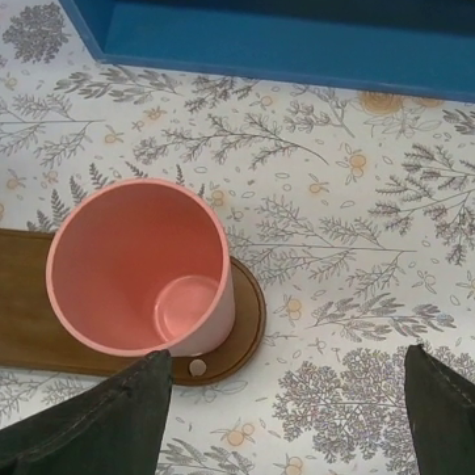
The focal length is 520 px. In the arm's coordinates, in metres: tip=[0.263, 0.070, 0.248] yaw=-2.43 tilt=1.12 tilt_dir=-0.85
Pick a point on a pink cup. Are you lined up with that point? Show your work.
Pink cup: at (138, 263)
Spot straight below the gripper: (301, 402)
Offset right in the image ≈ -0.100 m
Offset up in the image ≈ 0.081 m
Image right, in the arm's axes = (cos(yaw), sin(yaw)) = (cos(-2.43), sin(-2.43)) = (-0.757, -0.653)
Image up, in the arm's axes = (-sin(yaw), cos(yaw)) = (0.653, -0.757)
Move = offset right · image right + offset up · image up = -0.100 · (-0.757, -0.653) + 0.081 · (0.653, -0.757) = (0.129, 0.004) m
New position = tip + move = (0.263, 0.070) + (0.129, 0.004) = (0.392, 0.074) m
Distance to move = √(0.129² + 0.004²) = 0.129 m
Lined up (within 0.02 m)? 0.129 ≥ 0.02, so no
